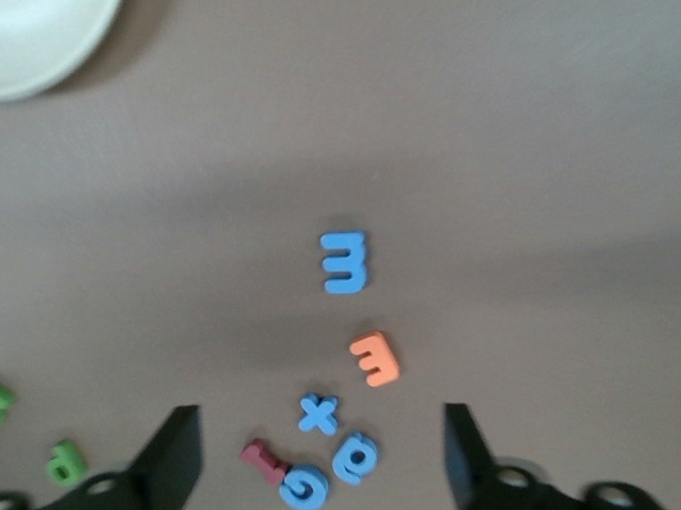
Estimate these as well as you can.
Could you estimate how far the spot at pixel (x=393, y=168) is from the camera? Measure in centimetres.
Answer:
approx. 27.6 cm
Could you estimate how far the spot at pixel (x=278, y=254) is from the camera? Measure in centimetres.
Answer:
approx. 30.1 cm
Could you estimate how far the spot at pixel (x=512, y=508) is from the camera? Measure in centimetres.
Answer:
approx. 9.9 cm
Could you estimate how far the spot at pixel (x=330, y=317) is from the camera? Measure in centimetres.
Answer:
approx. 30.7 cm
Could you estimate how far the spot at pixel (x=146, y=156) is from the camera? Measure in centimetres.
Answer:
approx. 29.8 cm
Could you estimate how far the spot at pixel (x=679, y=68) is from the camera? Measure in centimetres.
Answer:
approx. 23.7 cm
